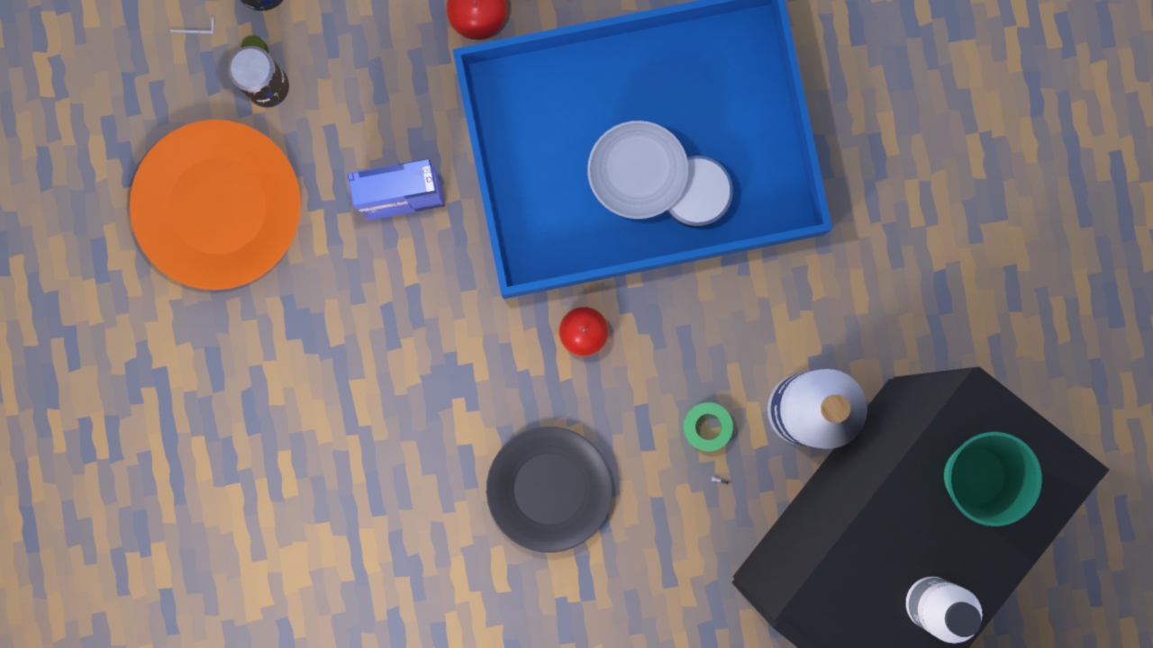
### Work out how far the spot at (x=782, y=387) is from the camera's viewpoint. Roughly is fine. Answer in a sentence.
The z-distance from the camera to the spot at (x=782, y=387) is 2.4 m.

### Which lies at the greater depth: the can seen at (x=258, y=76) or the bottle seen at (x=944, y=609)? Answer in a sentence.
Comparing how far the can seen at (x=258, y=76) and the bottle seen at (x=944, y=609) are from the camera, the farther is the can.

### Length of the straight line joining the bottle seen at (x=944, y=609) and the plate seen at (x=214, y=204)? Roughly is fine. Answer in a sentence.
Measured in 3D, the distance from the bottle seen at (x=944, y=609) to the plate seen at (x=214, y=204) is 1.1 m.

### Can you tell how far the spot at (x=497, y=156) is from the camera? Roughly is fine. Answer in a sentence.
From the lens, the spot at (x=497, y=156) is about 2.5 m away.

